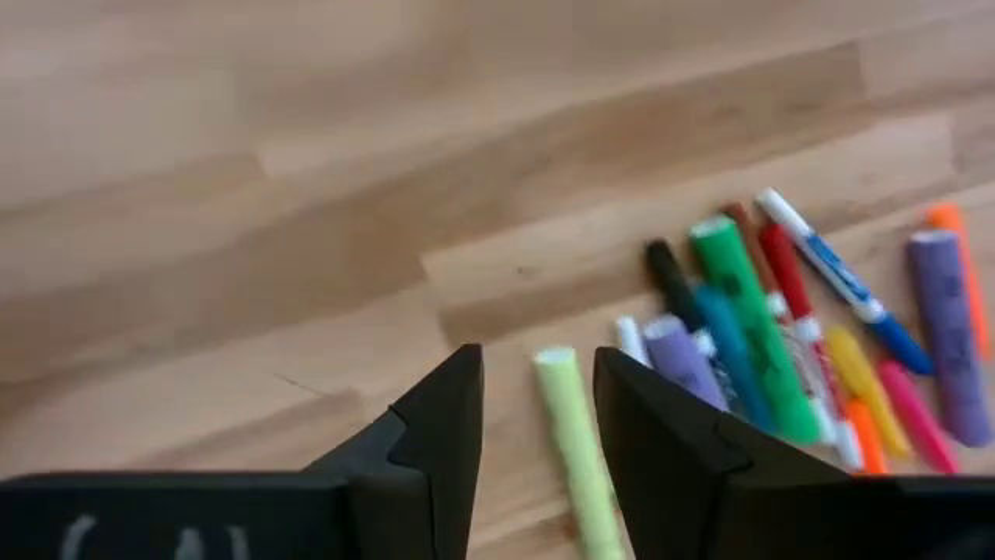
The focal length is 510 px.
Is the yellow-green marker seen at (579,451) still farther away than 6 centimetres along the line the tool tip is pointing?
Yes.

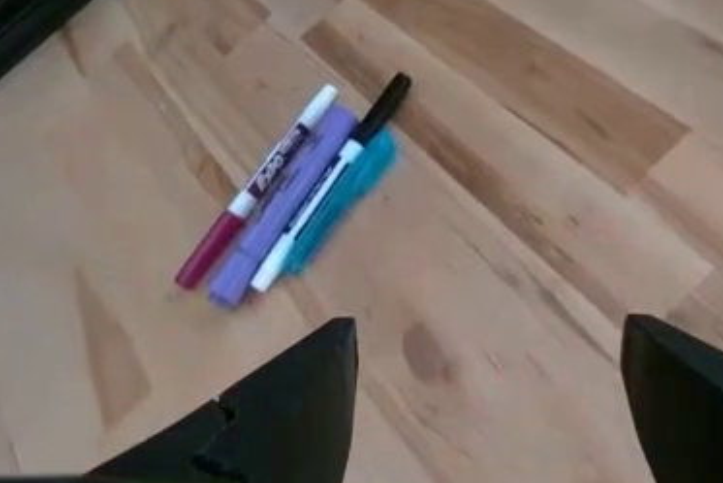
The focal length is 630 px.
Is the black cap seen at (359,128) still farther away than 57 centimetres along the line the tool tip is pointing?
No.

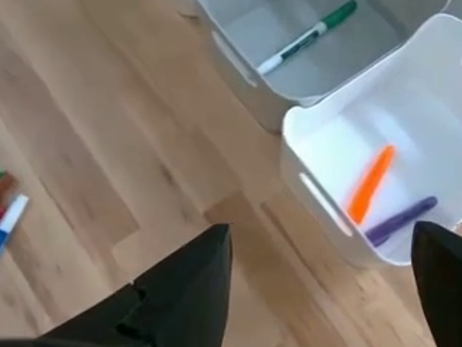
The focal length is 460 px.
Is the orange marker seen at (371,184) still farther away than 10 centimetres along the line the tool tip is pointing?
Yes.

